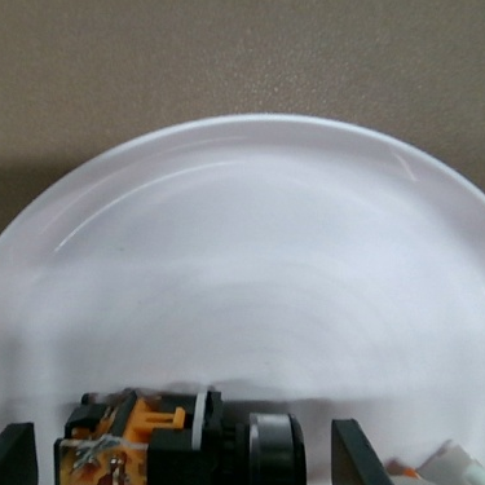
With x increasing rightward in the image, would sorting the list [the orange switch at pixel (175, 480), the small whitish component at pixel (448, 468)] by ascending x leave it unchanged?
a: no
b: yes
b
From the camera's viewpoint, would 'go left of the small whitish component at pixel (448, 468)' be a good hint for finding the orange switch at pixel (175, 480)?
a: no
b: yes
b
